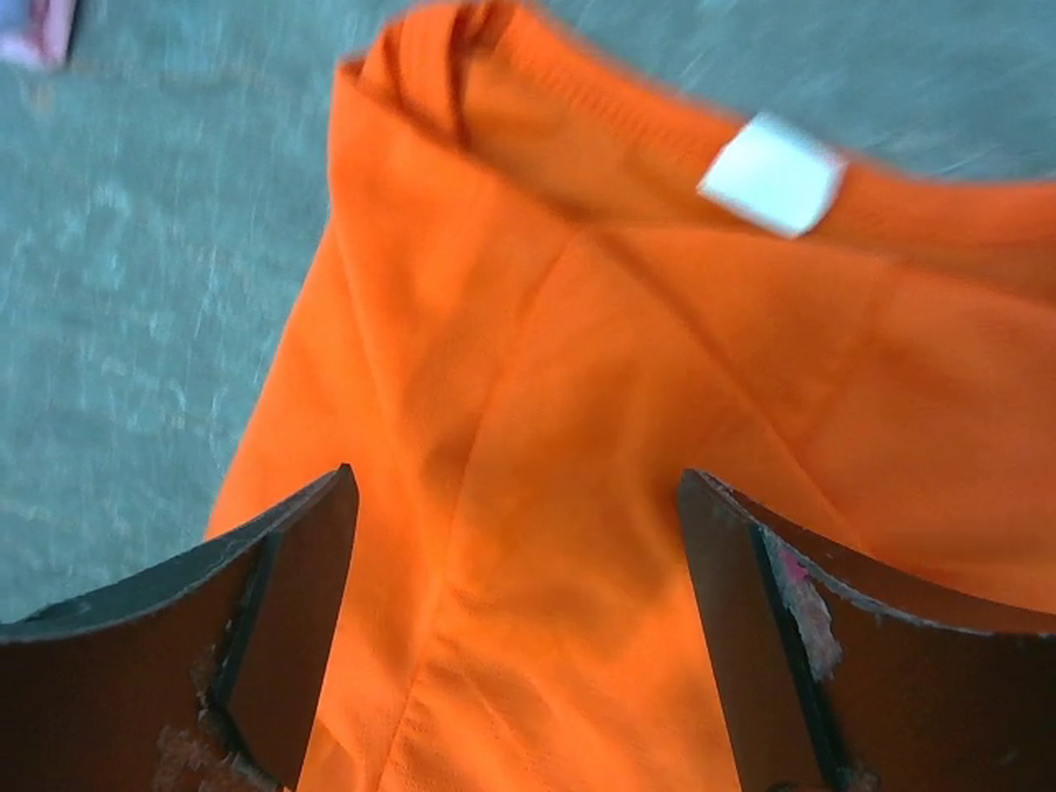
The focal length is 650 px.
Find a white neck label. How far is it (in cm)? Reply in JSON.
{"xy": [776, 177], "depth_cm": 14.6}
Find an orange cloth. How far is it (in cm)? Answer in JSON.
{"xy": [533, 330], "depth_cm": 16.4}
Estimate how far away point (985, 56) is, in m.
0.14
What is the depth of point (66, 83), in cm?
24.6
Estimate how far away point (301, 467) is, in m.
0.20
